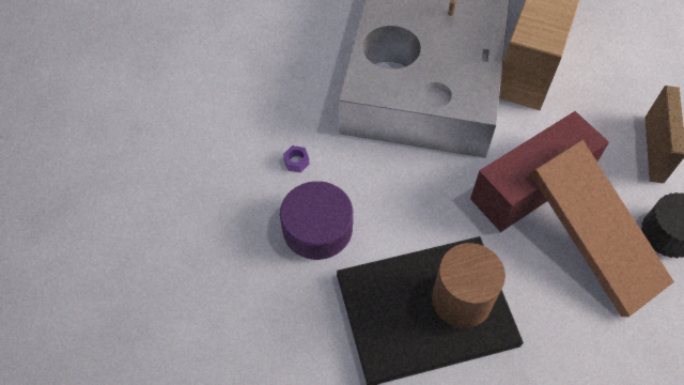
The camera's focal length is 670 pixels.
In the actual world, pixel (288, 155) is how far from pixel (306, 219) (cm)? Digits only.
6
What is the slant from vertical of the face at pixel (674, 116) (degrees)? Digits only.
89
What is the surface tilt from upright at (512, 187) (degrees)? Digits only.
90
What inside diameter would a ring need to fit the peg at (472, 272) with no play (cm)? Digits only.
4
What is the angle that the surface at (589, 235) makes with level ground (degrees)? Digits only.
23
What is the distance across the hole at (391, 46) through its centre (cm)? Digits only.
4
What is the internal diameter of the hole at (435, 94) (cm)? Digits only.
2
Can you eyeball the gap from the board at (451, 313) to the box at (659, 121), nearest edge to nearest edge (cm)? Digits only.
13
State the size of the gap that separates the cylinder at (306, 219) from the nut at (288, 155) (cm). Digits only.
2
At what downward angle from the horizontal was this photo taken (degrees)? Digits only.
59
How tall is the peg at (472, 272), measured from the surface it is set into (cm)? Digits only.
4
